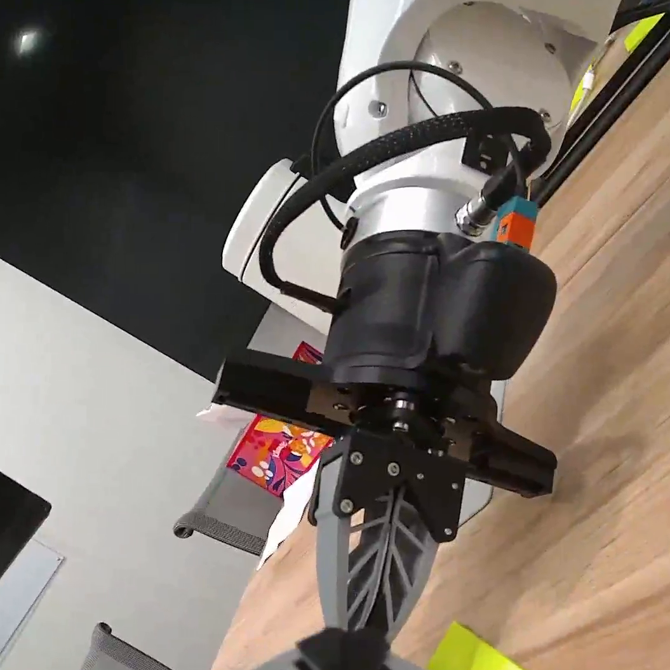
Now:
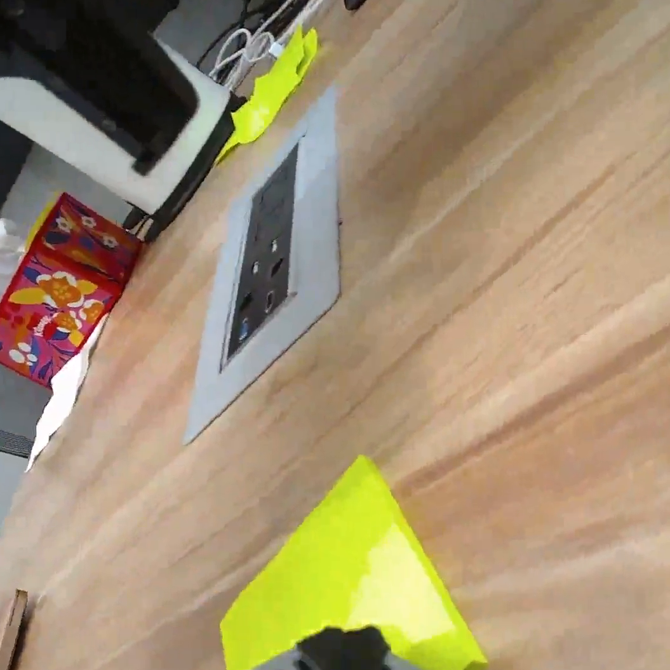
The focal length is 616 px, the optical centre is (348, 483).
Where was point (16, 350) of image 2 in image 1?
[257, 467]
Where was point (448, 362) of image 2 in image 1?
[543, 576]
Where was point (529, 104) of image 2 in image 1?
[627, 372]
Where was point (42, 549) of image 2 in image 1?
[265, 640]
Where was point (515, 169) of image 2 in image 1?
[607, 430]
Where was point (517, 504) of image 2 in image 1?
out of view
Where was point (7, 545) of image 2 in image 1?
[237, 632]
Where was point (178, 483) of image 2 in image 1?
hidden
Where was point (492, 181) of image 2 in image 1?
[593, 435]
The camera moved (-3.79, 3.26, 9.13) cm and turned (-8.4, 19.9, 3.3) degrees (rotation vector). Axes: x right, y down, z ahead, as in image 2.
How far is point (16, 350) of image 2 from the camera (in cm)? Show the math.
Same point in image 1: (257, 467)
Lens distortion: too large to triangulate
Estimated depth: about 79.6 cm
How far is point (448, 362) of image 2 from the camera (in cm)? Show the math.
Same point in image 1: (543, 576)
Lens distortion: small
With the camera's turn undone = (543, 576) rotated by (8.4, -19.9, -3.3) degrees = (324, 477)
Shift in x = 324 - 448 = -124 px
Pixels from centre = 324 - 348 = -24 px
Depth = (focal length * move right - pixels from centre * move ahead) / shift = (616 * (-3.79) - (-24) * 9.13) / (-124) = (-2334.64 - (-219.12)) / (-124) = -2115.52 / (-124) = 17.1 cm
